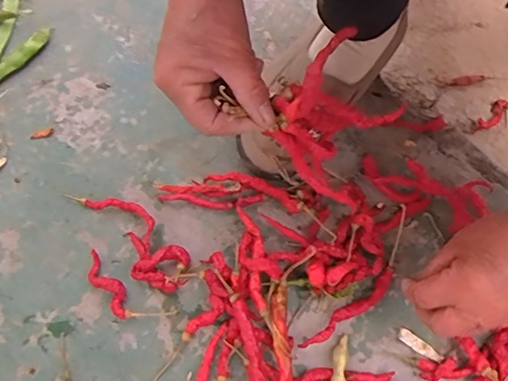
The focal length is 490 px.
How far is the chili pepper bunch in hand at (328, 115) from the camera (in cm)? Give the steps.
Edge pixels: (315, 192), (404, 105)
True size ≈ 8.5 cm
Apparent size = √((404 - 315)² + (192 - 105)²) = 124 px
Distance = focal length · true size / apparent size = 490 · 8.5 / 124 = 33.6 cm
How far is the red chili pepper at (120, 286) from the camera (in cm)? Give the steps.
Edge pixels: (90, 250), (173, 314)
True size ≈ 9.0 cm
Apparent size = √((173 - 90)² + (314 - 250)²) = 105 px
Distance = focal length · true size / apparent size = 490 · 9.0 / 105 = 42.0 cm
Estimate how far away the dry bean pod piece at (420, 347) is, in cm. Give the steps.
Edge pixels: (399, 331), (440, 361)
True size ≈ 4.3 cm
Apparent size = √((440 - 399)² + (361 - 331)²) = 51 px
Distance = focal length · true size / apparent size = 490 · 4.3 / 51 = 41.3 cm
